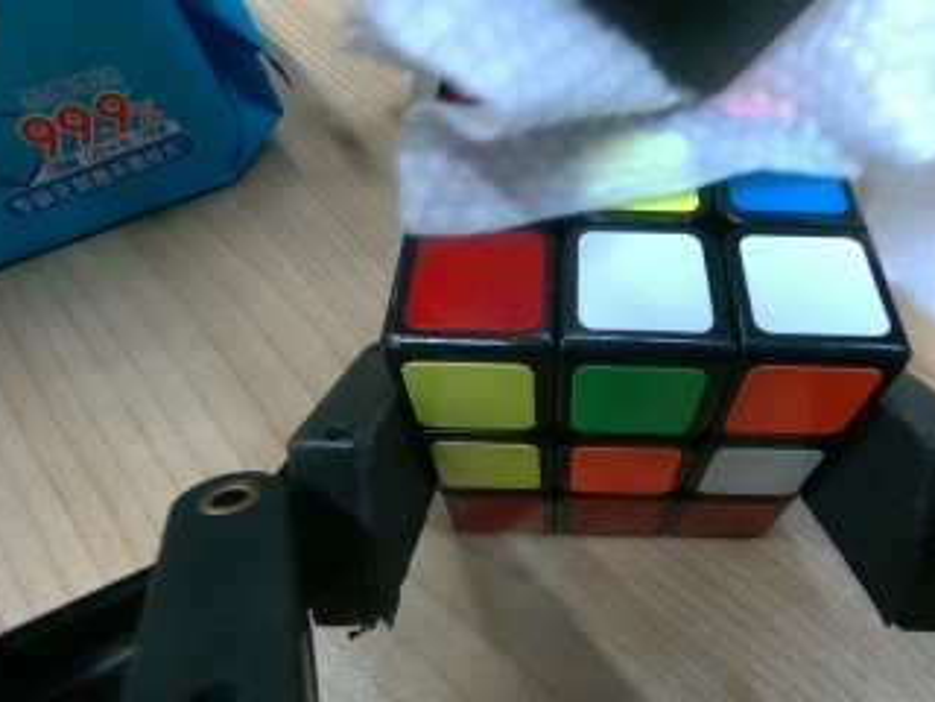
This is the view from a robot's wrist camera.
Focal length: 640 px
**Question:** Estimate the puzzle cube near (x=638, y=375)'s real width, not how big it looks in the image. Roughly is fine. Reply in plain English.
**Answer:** The puzzle cube near (x=638, y=375) is approximately 5 cm in width.

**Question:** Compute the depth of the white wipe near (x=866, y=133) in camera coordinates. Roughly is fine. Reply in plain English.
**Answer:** The z-distance from the camera to the white wipe near (x=866, y=133) is 8 cm.

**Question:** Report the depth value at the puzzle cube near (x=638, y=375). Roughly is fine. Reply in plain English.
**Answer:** The z-distance from the camera to the puzzle cube near (x=638, y=375) is 7 cm.

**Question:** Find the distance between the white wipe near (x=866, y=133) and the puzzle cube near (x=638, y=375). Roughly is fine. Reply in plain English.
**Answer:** The real-world distance between the white wipe near (x=866, y=133) and the puzzle cube near (x=638, y=375) is approximately 4 cm.

